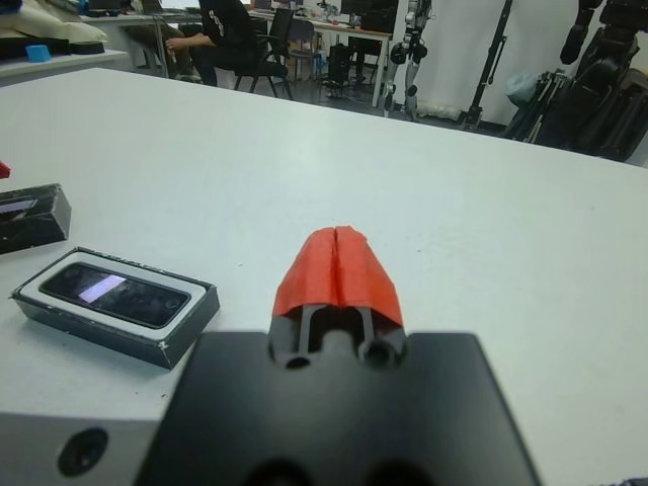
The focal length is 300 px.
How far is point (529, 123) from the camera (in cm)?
217.3
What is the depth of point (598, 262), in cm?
27.3
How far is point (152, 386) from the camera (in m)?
0.154
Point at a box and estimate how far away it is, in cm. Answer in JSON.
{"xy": [160, 346], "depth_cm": 15.1}
